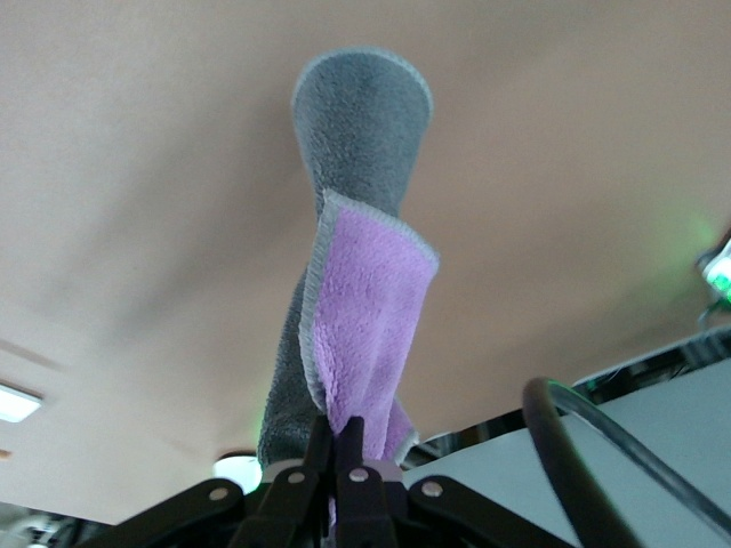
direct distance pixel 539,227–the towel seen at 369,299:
17.4 inches
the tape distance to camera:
no tape in this image
